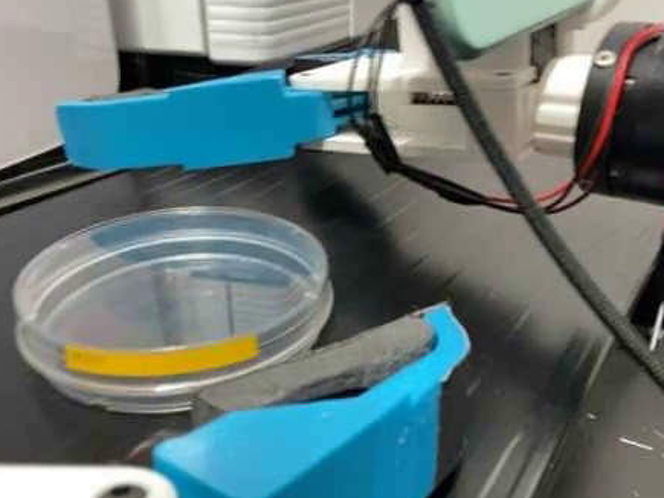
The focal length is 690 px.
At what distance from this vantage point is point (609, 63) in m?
0.204

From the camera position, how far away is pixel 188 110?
0.264m

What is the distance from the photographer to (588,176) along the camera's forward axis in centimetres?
21.5

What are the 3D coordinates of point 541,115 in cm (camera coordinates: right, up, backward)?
(7.0, 4.4, -22.7)

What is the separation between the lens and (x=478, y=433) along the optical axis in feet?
0.597

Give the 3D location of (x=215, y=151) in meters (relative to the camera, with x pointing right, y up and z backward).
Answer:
(-0.045, 0.038, -0.270)

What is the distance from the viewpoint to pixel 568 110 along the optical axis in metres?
0.219

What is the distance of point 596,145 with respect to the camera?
0.673 feet

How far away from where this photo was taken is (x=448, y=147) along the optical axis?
0.248 meters

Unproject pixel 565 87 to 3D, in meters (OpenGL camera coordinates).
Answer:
(0.076, 0.052, -0.221)

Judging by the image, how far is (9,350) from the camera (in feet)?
0.716

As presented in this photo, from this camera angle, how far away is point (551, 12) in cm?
20.1

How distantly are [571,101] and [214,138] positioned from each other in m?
0.132

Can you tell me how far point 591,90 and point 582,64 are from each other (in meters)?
0.020
